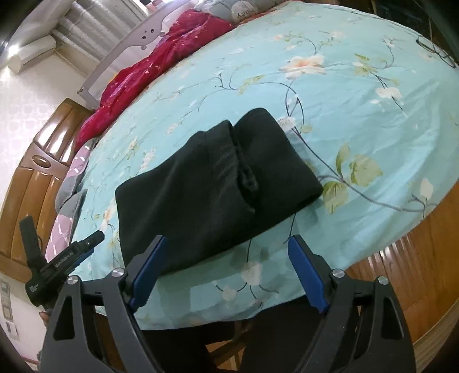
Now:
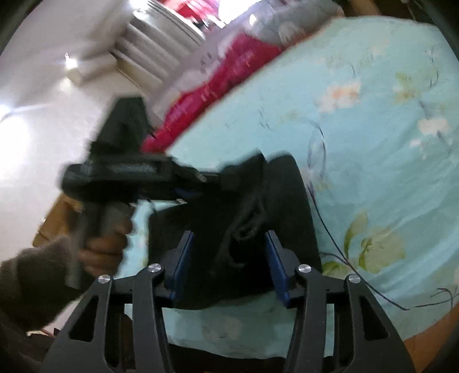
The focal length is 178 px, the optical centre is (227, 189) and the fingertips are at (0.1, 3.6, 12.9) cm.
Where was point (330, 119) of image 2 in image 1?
[299, 82]
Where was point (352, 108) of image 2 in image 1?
[318, 75]
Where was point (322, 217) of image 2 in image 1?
[312, 149]
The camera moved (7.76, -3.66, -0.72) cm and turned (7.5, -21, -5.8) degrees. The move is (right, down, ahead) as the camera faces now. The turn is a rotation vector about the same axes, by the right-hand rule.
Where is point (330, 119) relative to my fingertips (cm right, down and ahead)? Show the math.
Same point in image 1: (299, 82)
Lens distortion: large, but it mostly cancels out here
Corrected for the turn = (299, 82) rotated by (-7.5, 21, 5.8) degrees = (396, 101)
Disparity in x = 396 - 330 = 66 px
Pixels from centre = 396 - 227 = 169 px
Depth = (focal length * move right - pixels from centre * move ahead) / disparity = (178 * 7.76 - 169 * (-0.72)) / 66 = (1381.28 - (-121.68)) / 66 = 1502.96 / 66 = 22.8 cm
Right of the camera ~ 16.2 cm
Down from the camera ~ -10.9 cm
From the fingertips = (right, down, depth) - fingertips = (16.2, -10.9, 22.8) - (0.1, 3.6, 12.9) = (16.1, -14.5, 9.9) cm
Would the fingertips close on that exact spot? no
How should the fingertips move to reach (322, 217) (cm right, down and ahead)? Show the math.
Same point in image 1: (312, 149)
Lens distortion: large, but it mostly cancels out here
Corrected for the turn = (312, 149) rotated by (-7.5, 21, 5.8) degrees = (415, 180)
Disparity in x = 415 - 322 = 93 px
Pixels from centre = 415 - 227 = 188 px
Depth = (focal length * move right - pixels from centre * move ahead) / disparity = (178 * 7.76 - 188 * (-0.72)) / 93 = (1381.28 - (-135.36)) / 93 = 1516.64 / 93 = 16.3 cm
Right of the camera ~ 9.8 cm
Down from the camera ~ 2.8 cm
From the fingertips = (right, down, depth) - fingertips = (9.8, 2.8, 16.3) - (0.1, 3.6, 12.9) = (9.7, -0.8, 3.4) cm
Would the fingertips close on that exact spot? no
